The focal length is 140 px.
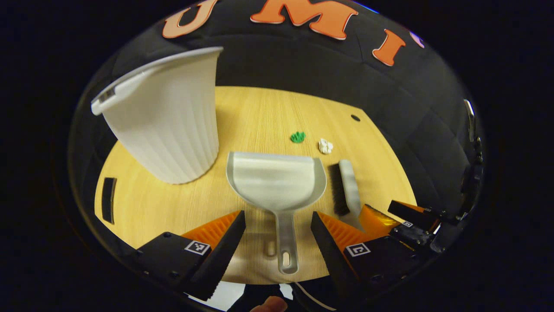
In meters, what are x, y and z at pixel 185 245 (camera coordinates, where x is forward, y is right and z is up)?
(0.060, -0.061, -0.066)

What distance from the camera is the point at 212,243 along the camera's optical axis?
75mm

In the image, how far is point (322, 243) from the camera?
0.096 meters

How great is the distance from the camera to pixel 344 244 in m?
0.074

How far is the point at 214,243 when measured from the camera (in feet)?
0.246

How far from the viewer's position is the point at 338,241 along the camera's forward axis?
0.262 feet

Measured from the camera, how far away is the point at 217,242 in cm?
7.7

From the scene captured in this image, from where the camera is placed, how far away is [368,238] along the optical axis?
74 mm

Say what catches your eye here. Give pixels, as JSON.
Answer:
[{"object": "white crumpled scrap", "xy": [325, 146]}, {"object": "wooden desktop", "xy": [259, 112]}, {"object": "green scrap", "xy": [297, 137]}]

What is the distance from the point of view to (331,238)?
86 mm
